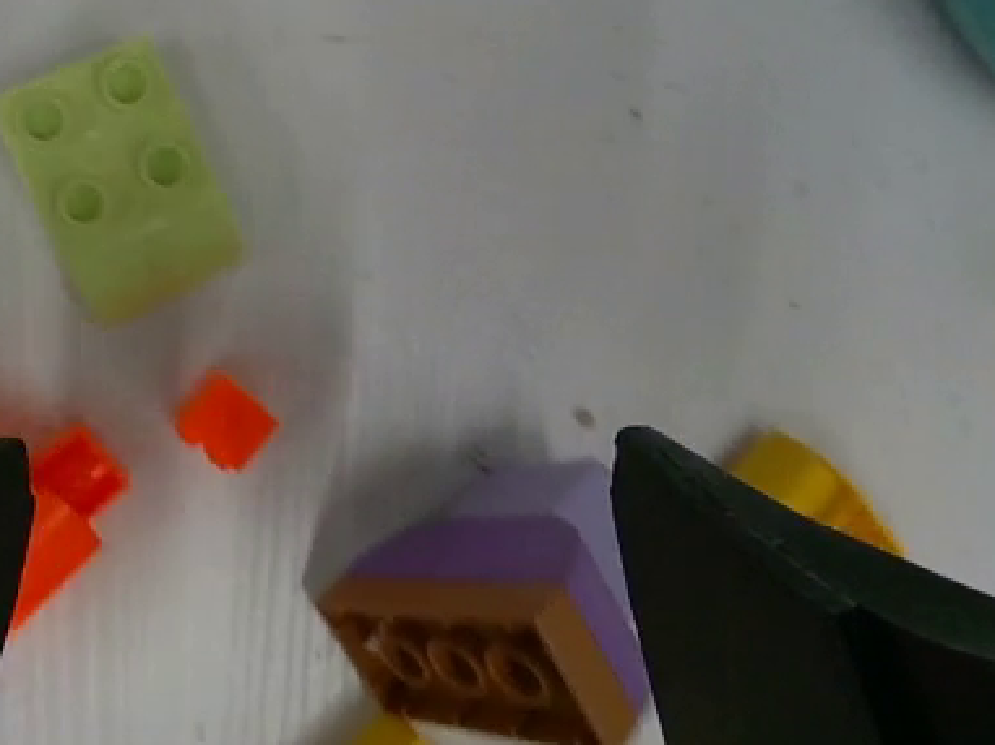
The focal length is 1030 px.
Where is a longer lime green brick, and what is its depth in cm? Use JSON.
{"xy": [100, 136], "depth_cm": 18.6}
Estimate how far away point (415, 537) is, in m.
0.220
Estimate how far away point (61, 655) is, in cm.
21.1
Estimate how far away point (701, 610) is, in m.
0.111
